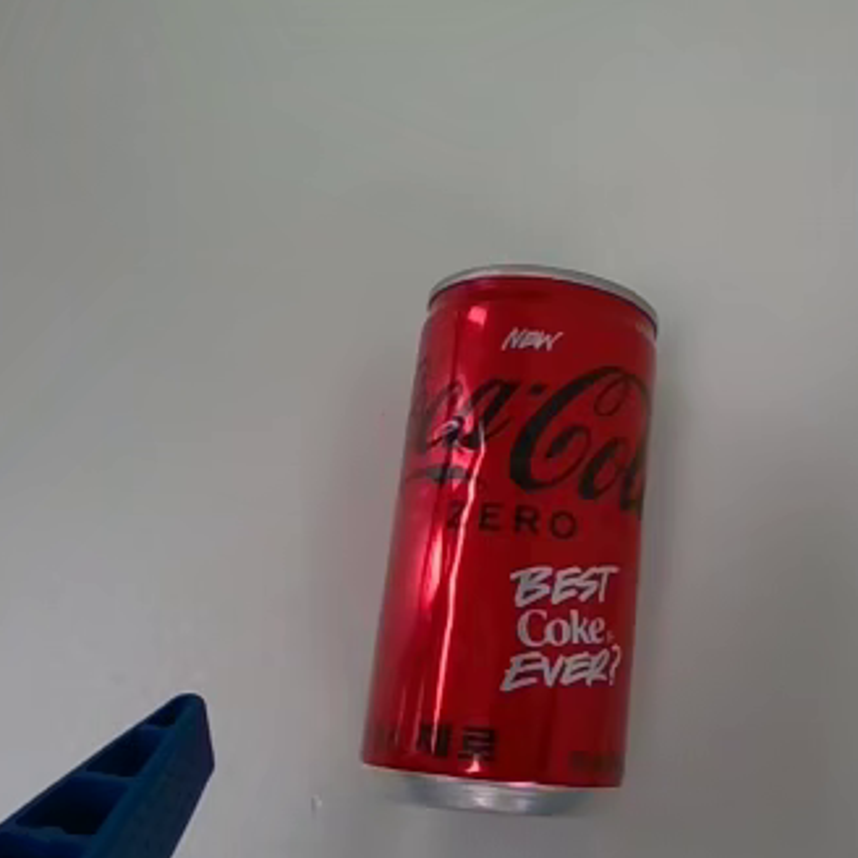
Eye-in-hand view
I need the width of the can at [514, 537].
49 millimetres
